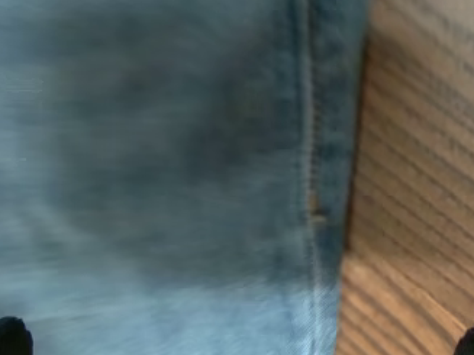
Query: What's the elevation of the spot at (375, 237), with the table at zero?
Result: 0 millimeters
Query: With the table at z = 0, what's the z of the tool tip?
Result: 59 millimeters
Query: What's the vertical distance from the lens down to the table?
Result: 125 millimeters
